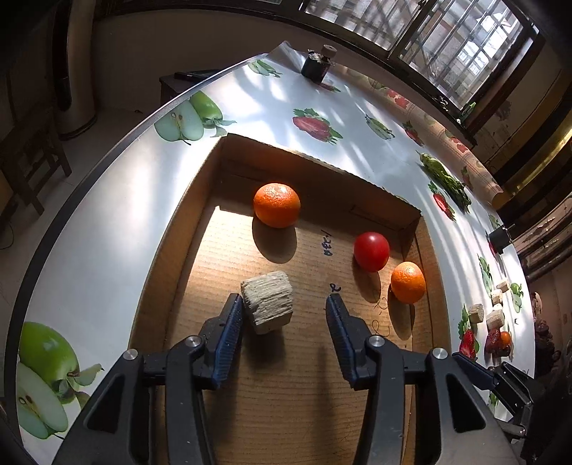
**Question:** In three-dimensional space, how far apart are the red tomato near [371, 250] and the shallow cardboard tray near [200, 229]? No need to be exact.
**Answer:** 0.12m

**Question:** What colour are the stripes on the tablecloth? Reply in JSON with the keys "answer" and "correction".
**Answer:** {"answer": null, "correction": "The tablecloth isn't striped; it is white with printed fruit, such as green apples and strawberries."}

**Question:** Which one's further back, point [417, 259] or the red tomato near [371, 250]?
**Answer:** point [417, 259]

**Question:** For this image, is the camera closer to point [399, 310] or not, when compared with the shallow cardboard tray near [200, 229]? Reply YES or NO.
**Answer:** NO

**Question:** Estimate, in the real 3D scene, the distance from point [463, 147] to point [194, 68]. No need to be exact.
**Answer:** 1.34m

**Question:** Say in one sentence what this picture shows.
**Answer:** Black gripper fingers reach over an open box on a table, with two round orange items, a round red one and a pale rough block inside it, and a few more items on the table near a window.

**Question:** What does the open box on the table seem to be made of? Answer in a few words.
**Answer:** Brown cardboard

